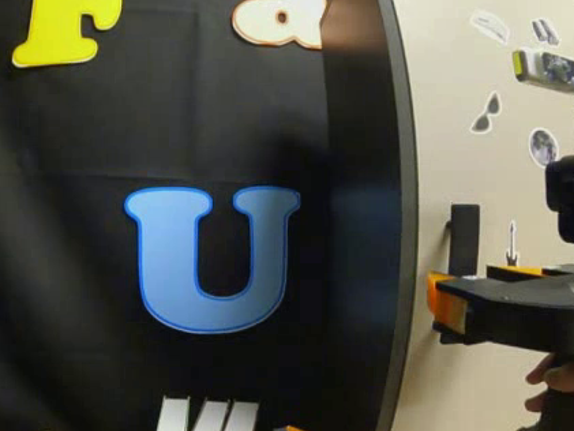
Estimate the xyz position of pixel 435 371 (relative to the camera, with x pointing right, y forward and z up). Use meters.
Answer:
(0.172, 0.432, -0.185)

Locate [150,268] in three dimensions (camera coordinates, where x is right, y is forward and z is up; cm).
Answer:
(-26.2, 81.0, -11.7)

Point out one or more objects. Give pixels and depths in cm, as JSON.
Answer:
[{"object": "door", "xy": [496, 389], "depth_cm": 45.3}]

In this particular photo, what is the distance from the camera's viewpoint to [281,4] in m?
0.886

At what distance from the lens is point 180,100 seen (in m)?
0.828

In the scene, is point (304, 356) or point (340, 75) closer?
point (340, 75)

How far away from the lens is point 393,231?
45.2 cm

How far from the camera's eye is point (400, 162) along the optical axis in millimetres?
429

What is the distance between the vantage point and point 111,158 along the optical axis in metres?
0.791

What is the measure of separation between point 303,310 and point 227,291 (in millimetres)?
166

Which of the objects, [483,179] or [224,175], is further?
[224,175]

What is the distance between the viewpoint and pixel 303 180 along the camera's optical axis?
883 mm

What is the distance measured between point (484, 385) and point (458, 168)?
27.9 centimetres

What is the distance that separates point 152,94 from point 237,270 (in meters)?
0.436

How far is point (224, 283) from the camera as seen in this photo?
0.845 m

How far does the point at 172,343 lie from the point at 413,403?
543 mm

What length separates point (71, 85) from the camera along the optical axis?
2.521 feet

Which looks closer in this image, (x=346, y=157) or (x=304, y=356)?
(x=346, y=157)
